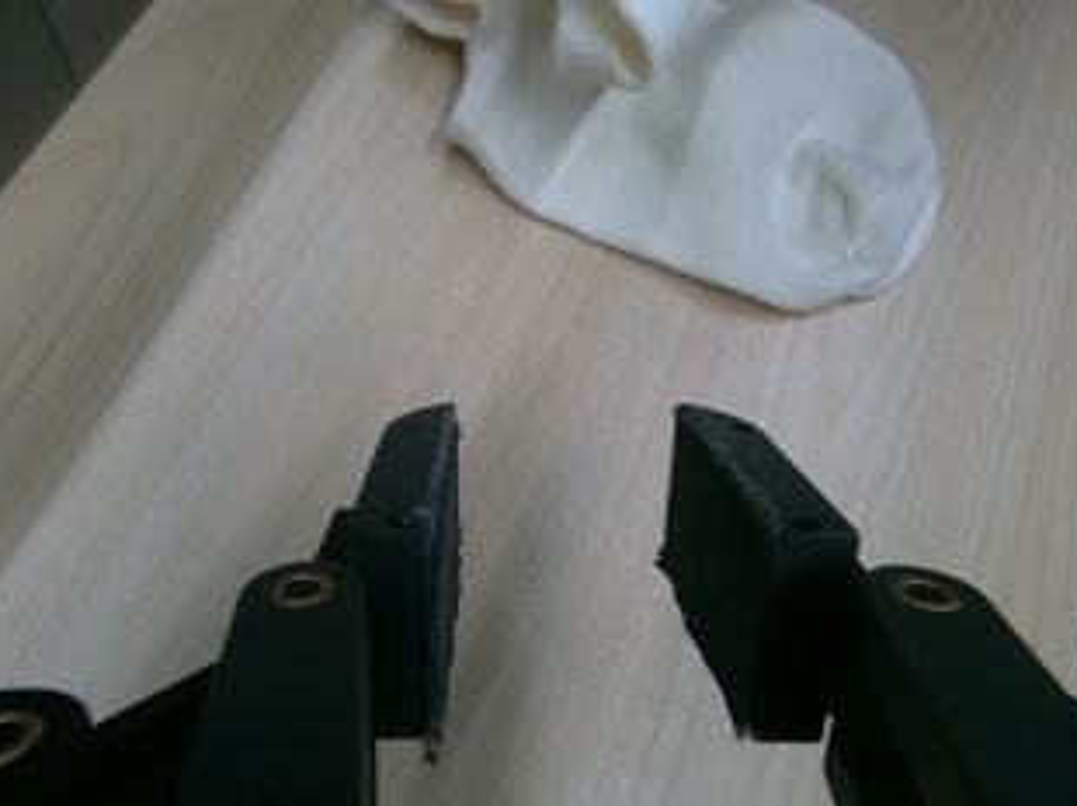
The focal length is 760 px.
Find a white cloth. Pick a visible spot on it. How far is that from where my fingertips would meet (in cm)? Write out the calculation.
Where the fingertips would meet: at (564, 468), depth ~ 11.4 cm
White cloth: at (703, 130), depth ~ 18.1 cm
Ahead = object depth - fingertip depth = 18.1 - 11.4 = 6.7 cm
Right of the fingertips ~ 3.9 cm
Down from the fingertips ~ -7.7 cm
Total distance = sqrt(ahead**2 + right**2 + down**2) = sqrt(6.7**2 + 3.9**2 + (-7.7)**2) = 10.9 cm
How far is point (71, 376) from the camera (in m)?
0.148
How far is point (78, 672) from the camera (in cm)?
13.3
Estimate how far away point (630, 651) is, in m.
0.148
